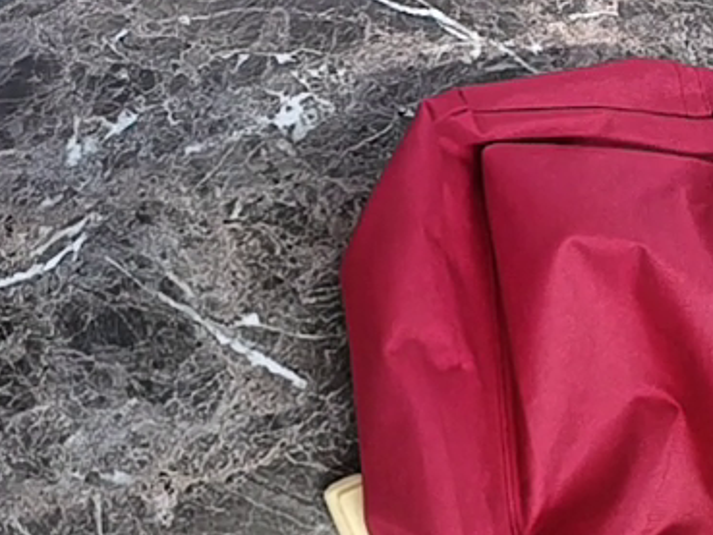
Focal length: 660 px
<question>From the camera, how far is the spot at [698, 255]? In cm, please. Digits only.</question>
<answer>27</answer>
<question>Is the spot at [460, 472] set back farther from the camera than the spot at [227, 55]?</question>
<answer>nope</answer>
<question>Estimate how far from the lens the spot at [557, 271] is. In cm, please. Digits only.</question>
<answer>28</answer>
<question>Which is nearer to the camera, would you say: the spot at [6, 468] or the spot at [132, 161]?</question>
<answer>spot at [6, 468]</answer>
<question>depth of the spot at [584, 134]
In cm, please. Digits only.</question>
<answer>33</answer>
